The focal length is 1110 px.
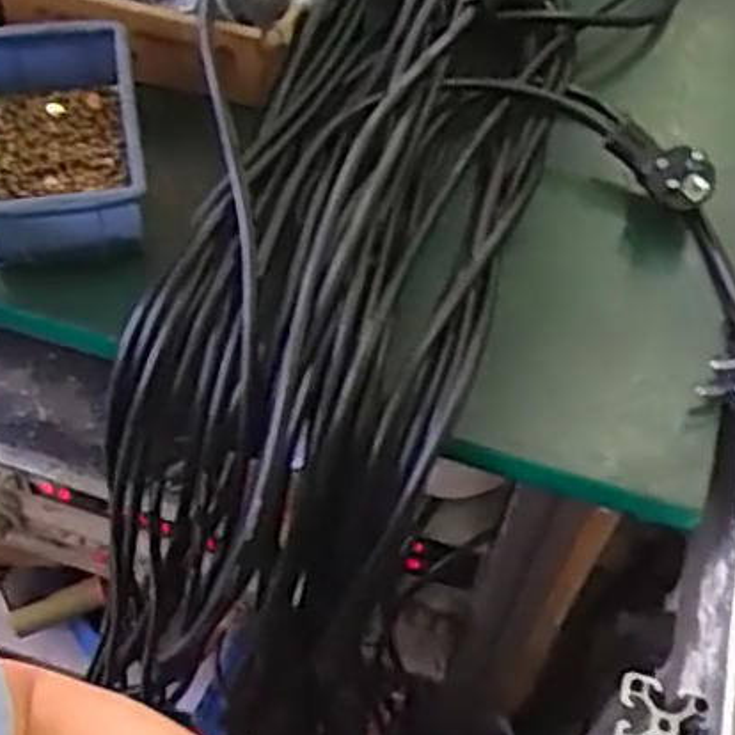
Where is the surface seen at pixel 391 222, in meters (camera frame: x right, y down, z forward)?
(0.013, -0.078, 0.609)

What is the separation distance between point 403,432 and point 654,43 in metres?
0.356

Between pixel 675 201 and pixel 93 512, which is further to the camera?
pixel 93 512

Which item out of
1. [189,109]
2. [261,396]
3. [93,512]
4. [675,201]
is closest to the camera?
[261,396]

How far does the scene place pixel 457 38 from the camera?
688 mm

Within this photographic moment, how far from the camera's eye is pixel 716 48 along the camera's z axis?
2.546 feet

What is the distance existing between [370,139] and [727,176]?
0.221 metres

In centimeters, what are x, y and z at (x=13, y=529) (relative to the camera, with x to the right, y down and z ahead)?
(-28.5, 13.0, 87.3)

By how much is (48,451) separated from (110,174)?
0.249m

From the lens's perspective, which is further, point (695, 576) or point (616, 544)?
point (616, 544)

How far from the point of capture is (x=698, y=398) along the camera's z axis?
58.9 centimetres

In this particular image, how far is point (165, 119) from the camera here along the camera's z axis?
0.713 metres

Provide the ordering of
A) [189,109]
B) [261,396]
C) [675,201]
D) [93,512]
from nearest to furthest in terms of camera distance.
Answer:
[261,396] → [675,201] → [189,109] → [93,512]

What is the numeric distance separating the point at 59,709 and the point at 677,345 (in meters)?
0.382

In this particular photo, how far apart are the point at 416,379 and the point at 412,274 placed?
0.057 m

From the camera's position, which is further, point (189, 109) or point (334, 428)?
point (189, 109)

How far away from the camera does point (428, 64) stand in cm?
67.1

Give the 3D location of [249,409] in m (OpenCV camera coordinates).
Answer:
(-0.062, 0.022, 0.577)

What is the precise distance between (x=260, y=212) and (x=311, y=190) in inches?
1.30

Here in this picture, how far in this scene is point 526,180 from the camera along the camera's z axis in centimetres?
67.3

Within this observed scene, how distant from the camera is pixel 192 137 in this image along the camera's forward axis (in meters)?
0.710

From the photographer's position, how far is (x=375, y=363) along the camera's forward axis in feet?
1.886

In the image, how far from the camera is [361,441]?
58.1cm
